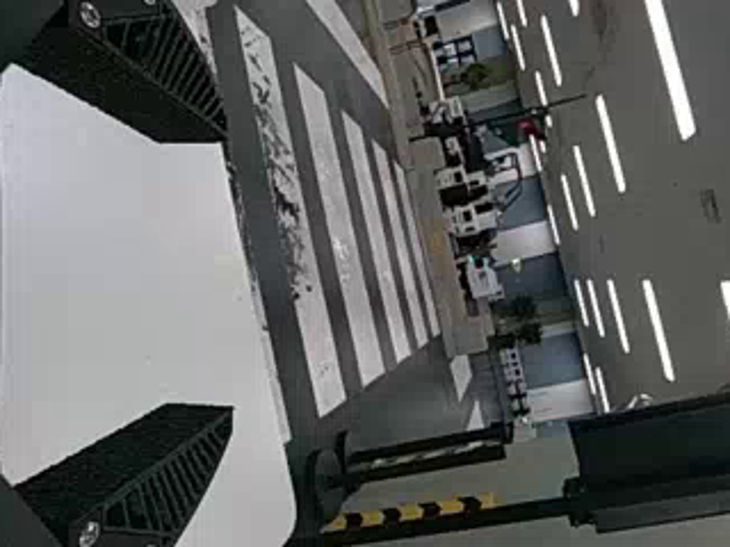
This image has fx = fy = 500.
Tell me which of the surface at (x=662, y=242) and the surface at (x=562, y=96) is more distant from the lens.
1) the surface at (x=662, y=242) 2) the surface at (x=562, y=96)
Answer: 2
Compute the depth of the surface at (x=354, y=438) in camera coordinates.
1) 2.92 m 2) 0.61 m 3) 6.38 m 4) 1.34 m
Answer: 1
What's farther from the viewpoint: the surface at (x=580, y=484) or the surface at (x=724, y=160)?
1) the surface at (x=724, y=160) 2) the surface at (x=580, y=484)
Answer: 1
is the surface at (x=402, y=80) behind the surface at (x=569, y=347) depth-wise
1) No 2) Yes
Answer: 1
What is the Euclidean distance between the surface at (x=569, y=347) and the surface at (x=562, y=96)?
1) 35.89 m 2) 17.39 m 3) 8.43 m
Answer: 3
